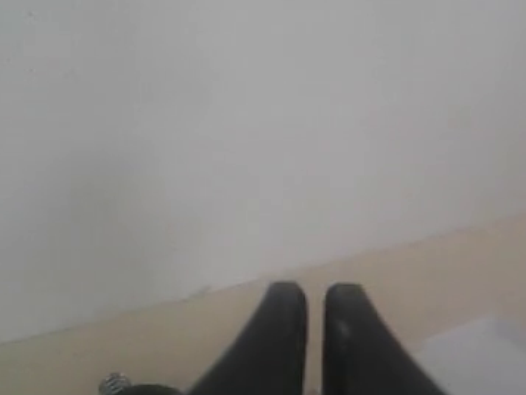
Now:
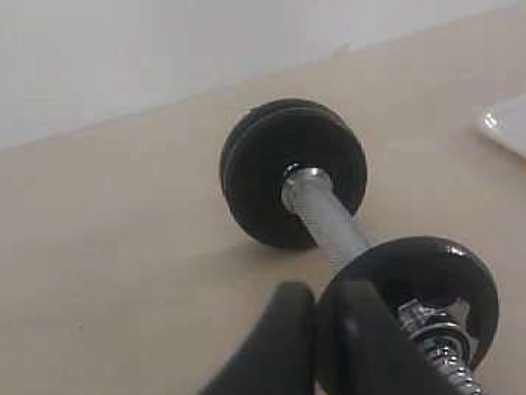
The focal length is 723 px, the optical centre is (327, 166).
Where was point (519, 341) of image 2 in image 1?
out of view
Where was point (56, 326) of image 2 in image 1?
out of view
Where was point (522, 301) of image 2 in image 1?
out of view
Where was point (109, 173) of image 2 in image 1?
out of view
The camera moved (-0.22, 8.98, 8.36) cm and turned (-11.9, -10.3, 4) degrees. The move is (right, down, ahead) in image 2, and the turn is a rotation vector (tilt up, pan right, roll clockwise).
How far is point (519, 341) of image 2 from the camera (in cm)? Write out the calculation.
In image 1: out of view, so can't triangulate
Depth by eye ≈ 37.4 cm
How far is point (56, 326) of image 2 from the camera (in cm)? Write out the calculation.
In image 1: out of view, so can't triangulate
Depth by eye ≈ 42.8 cm
